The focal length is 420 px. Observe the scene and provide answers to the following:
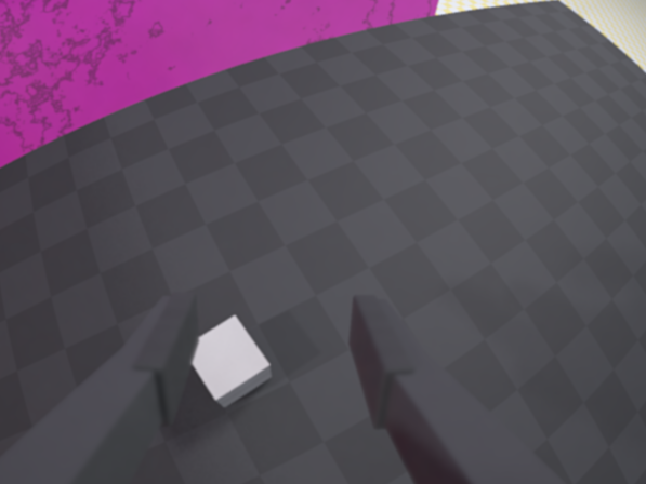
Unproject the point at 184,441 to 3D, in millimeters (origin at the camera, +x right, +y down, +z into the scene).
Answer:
(-76, 113, 209)

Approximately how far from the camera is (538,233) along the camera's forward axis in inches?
11.78

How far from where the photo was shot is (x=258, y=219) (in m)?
0.284

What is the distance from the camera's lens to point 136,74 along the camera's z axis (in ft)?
1.877

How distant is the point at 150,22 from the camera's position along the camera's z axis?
0.514 m

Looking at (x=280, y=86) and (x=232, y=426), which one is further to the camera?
(x=280, y=86)

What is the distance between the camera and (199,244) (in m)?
0.271

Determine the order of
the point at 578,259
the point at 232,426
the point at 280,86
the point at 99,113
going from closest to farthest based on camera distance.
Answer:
the point at 232,426, the point at 578,259, the point at 280,86, the point at 99,113

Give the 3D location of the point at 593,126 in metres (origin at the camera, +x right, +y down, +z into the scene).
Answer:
(0.292, -0.122, 0.376)

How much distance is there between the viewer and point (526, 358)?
25.0 cm

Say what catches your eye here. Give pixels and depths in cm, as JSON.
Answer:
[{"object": "block", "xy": [229, 362], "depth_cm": 20.3}]

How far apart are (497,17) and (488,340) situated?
43.1cm

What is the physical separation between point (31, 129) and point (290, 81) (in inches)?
17.85

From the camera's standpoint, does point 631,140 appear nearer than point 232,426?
No

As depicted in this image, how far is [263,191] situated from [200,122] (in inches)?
3.55

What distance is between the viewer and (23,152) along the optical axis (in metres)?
0.546

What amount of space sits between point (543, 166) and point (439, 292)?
0.555ft

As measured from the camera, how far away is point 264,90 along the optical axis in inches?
13.79
